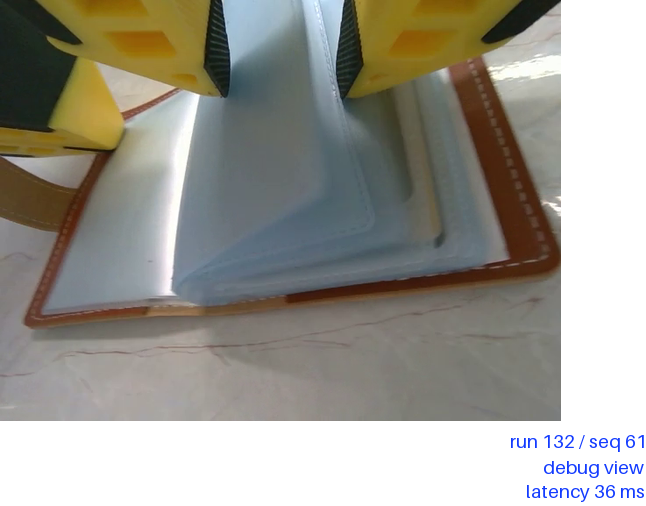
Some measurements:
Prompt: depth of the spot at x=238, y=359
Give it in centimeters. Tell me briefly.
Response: Estimated at 8.8cm.

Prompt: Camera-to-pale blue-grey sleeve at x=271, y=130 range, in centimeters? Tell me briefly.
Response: Roughly 9.4cm.

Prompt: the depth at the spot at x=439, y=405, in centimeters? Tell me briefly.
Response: Somewhere near 6.7cm.

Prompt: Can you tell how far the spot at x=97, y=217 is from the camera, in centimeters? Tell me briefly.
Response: Depth: 13.3cm.

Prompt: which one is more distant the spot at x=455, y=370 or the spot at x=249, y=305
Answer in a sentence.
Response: The spot at x=249, y=305 is the farther one.

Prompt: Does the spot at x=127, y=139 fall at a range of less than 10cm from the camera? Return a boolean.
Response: False

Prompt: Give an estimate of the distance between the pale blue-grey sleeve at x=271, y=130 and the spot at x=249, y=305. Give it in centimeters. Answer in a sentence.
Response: It comes to 4.8cm.

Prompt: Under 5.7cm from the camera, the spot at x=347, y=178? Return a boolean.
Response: False

